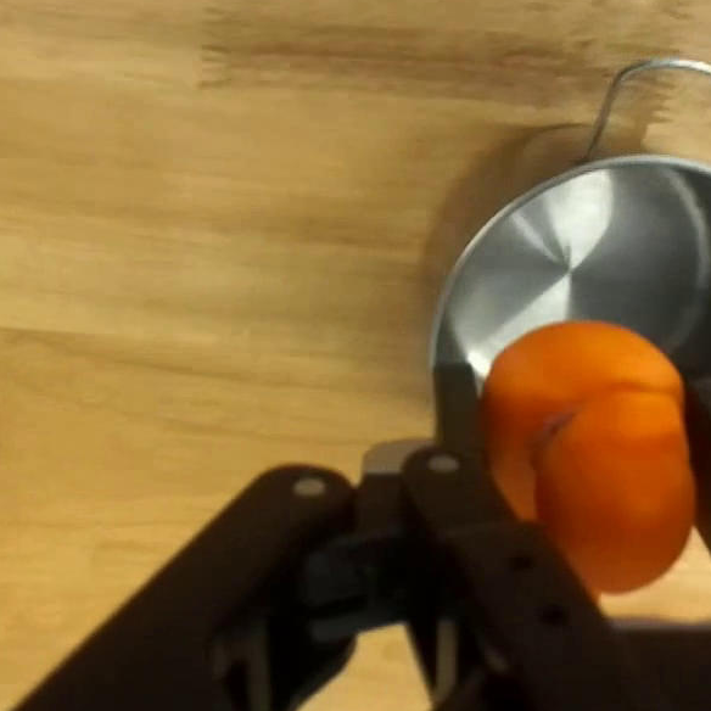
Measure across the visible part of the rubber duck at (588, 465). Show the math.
Physical size ≈ 4.8 cm
Opposite edges: (573, 321), (603, 593)
Size in the image = √((603 − 573)² + (593 − 321)²) = 274 px
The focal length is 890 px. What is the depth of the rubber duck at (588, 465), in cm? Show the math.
Depth = focal length × physical size ÷ size in the image = 890 × 4.8 ÷ 274 = 15.6 cm
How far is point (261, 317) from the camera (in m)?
0.284
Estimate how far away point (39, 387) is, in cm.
29.1
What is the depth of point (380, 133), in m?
0.264
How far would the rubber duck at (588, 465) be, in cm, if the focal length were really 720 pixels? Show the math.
Depth = focal length × physical size ÷ size in the image = 720 × 4.8 ÷ 274 = 12.6 cm
